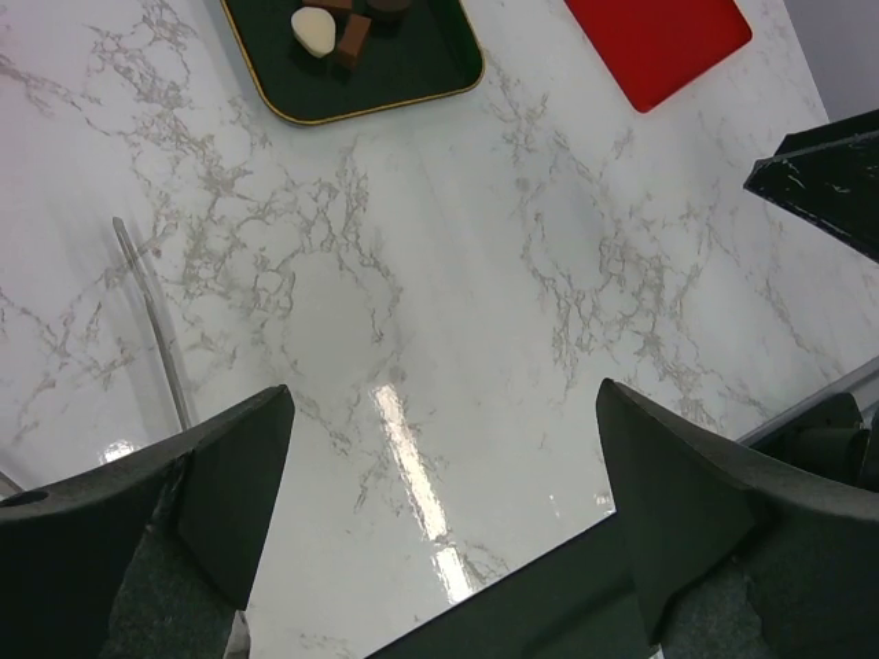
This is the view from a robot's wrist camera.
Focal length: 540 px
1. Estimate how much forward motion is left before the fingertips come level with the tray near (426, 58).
Around 14.4 in.
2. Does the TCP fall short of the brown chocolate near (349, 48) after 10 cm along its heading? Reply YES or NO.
YES.
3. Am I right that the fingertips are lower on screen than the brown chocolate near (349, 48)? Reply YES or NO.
YES.
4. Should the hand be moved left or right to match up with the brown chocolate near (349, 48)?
Left.
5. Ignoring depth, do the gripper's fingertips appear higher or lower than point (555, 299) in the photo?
Lower.
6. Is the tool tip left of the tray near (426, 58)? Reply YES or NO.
NO.
